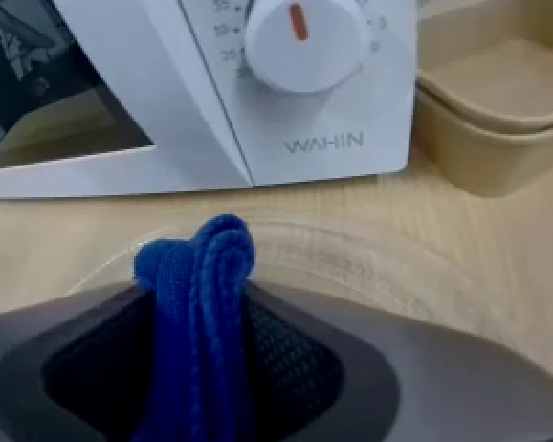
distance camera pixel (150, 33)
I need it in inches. 2.7 in.
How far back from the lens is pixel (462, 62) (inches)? 7.4 in or so.
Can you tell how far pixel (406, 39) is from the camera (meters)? The camera is 0.090 m from pixel (406, 39).
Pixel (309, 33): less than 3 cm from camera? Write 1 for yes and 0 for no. 0
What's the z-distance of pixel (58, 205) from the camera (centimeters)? Roughly 21.1 cm.
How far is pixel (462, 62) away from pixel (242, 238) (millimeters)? Around 208 mm.
